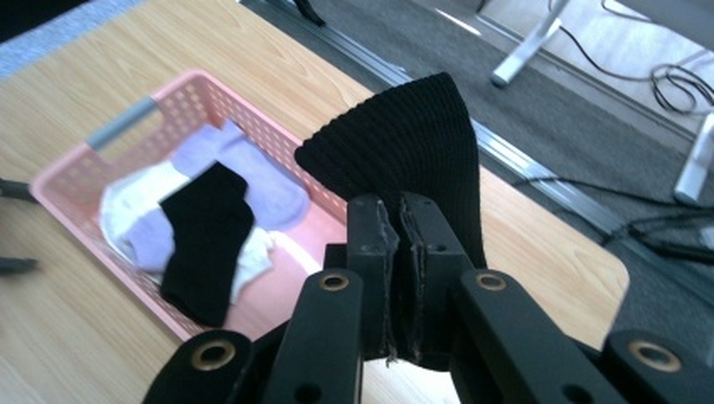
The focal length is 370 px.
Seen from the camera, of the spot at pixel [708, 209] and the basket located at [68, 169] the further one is the spot at pixel [708, 209].
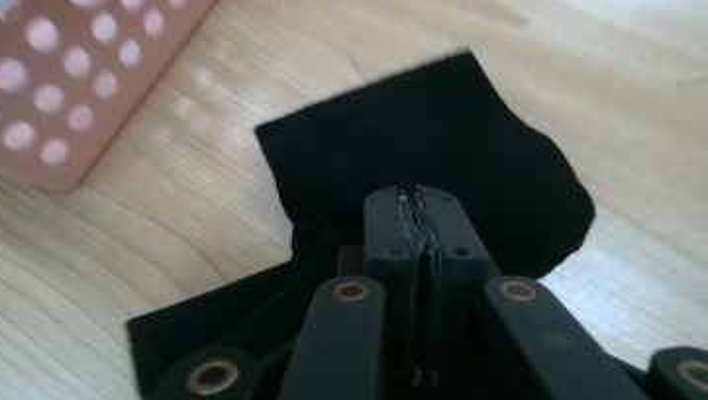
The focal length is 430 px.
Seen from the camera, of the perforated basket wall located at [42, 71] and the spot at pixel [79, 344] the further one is the spot at pixel [79, 344].
